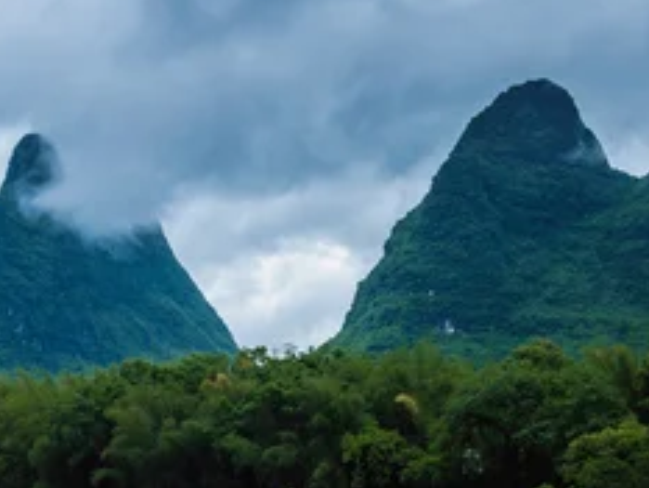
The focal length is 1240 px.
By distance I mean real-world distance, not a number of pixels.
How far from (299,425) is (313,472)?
471 centimetres

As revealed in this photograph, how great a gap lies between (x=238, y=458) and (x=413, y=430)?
10743mm

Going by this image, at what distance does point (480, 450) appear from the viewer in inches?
2646

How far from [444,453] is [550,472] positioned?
229 inches

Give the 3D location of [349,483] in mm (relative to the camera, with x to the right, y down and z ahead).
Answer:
(1502, 13752, 71812)

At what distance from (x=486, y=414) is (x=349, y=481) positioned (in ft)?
33.8

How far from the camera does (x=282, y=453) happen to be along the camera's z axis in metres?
73.9

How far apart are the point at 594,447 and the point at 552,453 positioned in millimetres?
10766

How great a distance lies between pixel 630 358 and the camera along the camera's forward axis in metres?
65.4

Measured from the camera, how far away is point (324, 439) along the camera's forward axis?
74.6m

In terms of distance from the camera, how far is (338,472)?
237 feet

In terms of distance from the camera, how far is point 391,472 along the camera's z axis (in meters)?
69.4

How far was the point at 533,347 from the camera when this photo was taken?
7309 centimetres

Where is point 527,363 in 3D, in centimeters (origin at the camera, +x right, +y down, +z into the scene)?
(1150, 679, 6973)

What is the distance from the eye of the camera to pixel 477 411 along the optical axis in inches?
2600

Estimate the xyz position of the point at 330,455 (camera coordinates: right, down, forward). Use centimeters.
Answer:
(40, 1248, 7380)

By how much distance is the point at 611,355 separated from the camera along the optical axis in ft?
220

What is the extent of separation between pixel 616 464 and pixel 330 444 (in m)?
27.7
